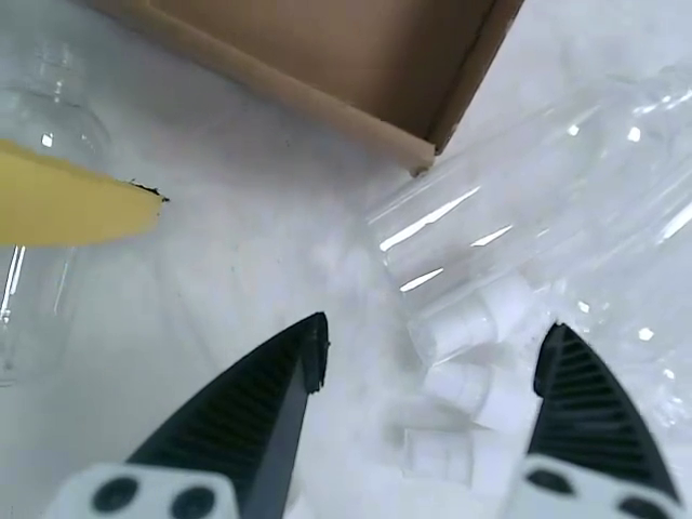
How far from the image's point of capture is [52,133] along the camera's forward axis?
182 mm

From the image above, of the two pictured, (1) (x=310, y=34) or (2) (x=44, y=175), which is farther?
(1) (x=310, y=34)

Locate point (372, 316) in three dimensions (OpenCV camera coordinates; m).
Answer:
(0.006, 0.022, 0.187)

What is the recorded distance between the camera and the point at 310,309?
0.187 metres

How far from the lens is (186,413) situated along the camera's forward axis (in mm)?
93

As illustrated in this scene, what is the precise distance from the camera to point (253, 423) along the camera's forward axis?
0.092 metres

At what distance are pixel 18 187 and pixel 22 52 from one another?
0.098m

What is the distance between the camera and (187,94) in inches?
7.02

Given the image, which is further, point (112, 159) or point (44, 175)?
point (112, 159)

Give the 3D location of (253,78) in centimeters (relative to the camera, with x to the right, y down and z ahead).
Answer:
(-2.8, -4.9, 13.3)

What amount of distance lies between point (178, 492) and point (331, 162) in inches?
5.12

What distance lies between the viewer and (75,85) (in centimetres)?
17.9

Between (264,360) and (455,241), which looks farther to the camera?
(455,241)

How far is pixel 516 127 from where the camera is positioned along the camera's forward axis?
176 millimetres

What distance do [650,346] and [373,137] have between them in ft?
0.443

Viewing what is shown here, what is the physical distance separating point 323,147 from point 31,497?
0.616 ft

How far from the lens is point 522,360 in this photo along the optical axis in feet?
0.611

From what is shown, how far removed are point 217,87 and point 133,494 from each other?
145 millimetres

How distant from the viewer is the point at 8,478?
0.200 metres

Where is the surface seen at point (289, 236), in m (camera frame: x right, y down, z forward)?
(-0.025, -0.009, 0.184)

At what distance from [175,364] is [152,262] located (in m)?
0.041
